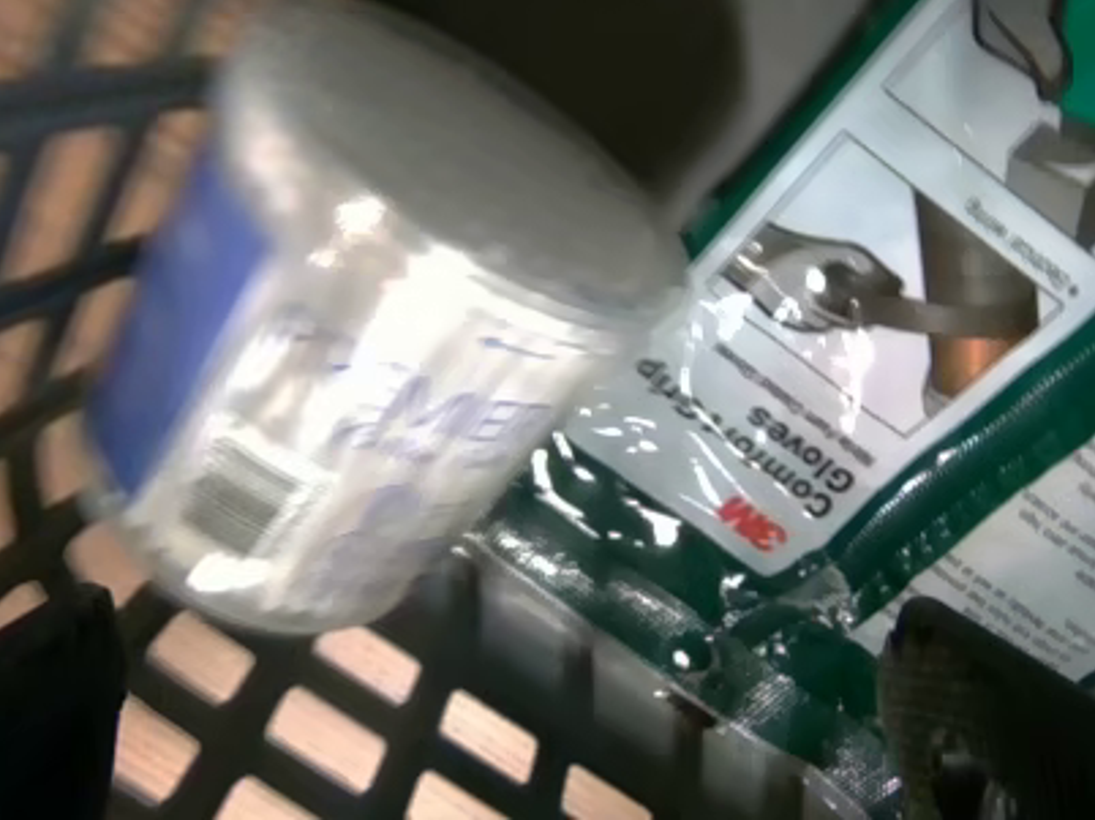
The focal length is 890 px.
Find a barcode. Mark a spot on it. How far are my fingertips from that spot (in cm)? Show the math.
Where the fingertips would meet: pixel (503, 644), depth ≈ 9.5 cm
Barcode: pixel (243, 491), depth ≈ 13.3 cm
Ahead = object depth - fingertip depth = 13.3 - 9.5 = 3.8 cm
Right of the fingertips ≈ -4.0 cm
Down from the fingertips ≈ -1.0 cm
Straight-line distance = √(ahead² + right² + down²) = √(3.8² + (-4.0)² + (-1.0)²) = 5.6 cm
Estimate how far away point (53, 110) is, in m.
0.109
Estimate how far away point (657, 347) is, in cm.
18.3
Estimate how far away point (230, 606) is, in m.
0.145
